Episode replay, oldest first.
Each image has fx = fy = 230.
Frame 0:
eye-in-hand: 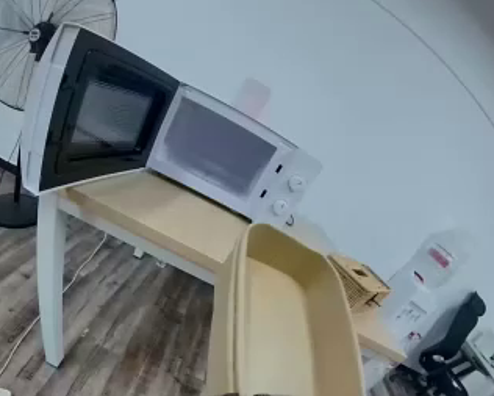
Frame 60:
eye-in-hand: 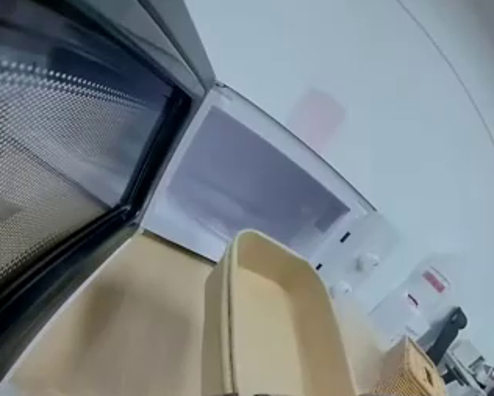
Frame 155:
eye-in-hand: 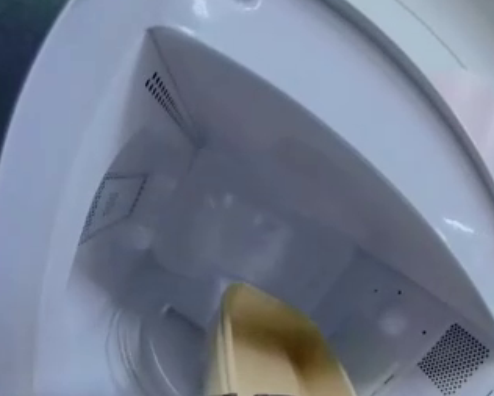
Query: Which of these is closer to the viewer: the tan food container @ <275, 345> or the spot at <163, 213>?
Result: In this photo, of the tan food container @ <275, 345> and the spot at <163, 213>, the one closer to the camera is the tan food container @ <275, 345>.
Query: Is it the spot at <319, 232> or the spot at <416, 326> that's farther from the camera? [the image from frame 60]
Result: In terms of distance to the camera, between the spot at <319, 232> and the spot at <416, 326> the larger belongs to the spot at <416, 326>.
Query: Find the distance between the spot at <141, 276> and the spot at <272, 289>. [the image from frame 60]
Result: The distance from the spot at <141, 276> to the spot at <272, 289> is 19.7 centimetres.
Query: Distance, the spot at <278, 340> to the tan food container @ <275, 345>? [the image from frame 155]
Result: Measured point to point, the spot at <278, 340> and the tan food container @ <275, 345> are 0.7 centimetres apart.
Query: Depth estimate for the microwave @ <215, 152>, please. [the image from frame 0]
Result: Relative to the camera, the microwave @ <215, 152> sits at a depth of 70.2 centimetres.
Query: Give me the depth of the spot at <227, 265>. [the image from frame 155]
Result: The estimated depth of the spot at <227, 265> from the camera is 34.2 centimetres.
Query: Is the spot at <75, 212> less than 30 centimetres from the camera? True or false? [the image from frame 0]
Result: False.
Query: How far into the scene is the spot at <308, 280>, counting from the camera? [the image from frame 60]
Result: In camera coordinates, the spot at <308, 280> has a depth of 21.5 centimetres.
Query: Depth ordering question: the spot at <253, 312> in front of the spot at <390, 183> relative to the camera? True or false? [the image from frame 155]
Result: False.
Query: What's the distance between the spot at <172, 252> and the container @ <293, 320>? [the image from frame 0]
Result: The direct distance between the spot at <172, 252> and the container @ <293, 320> works out to 32.2 centimetres.
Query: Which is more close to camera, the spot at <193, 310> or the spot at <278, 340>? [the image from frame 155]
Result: From the camera's viewpoint, the closer of the spot at <193, 310> and the spot at <278, 340> is the spot at <278, 340>.
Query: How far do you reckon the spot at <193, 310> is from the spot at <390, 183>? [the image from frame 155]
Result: A string stretched from the spot at <193, 310> to the spot at <390, 183> would measure 27.3 centimetres.
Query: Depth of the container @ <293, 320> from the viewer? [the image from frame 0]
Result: The container @ <293, 320> has a depth from the camera of 18.6 centimetres.
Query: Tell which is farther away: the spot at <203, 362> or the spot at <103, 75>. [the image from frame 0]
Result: Comparing how far the spot at <203, 362> and the spot at <103, 75> are from the camera, the farther is the spot at <203, 362>.
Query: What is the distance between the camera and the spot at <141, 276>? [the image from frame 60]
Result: Looking through the camera, the spot at <141, 276> is about 30.2 centimetres away.
